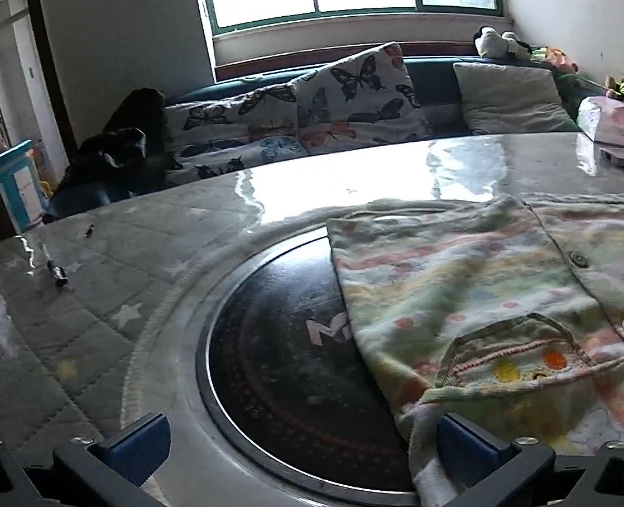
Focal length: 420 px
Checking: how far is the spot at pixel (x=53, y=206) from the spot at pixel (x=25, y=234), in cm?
~86.5 centimeters

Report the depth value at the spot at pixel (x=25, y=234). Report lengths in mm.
~483 millimeters

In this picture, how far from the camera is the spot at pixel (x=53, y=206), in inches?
~47.2 inches

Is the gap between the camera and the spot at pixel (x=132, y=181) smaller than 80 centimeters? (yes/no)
No

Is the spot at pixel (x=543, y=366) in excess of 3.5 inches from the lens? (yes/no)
Yes

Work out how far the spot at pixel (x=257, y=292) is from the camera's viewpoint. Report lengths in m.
~0.269 meters

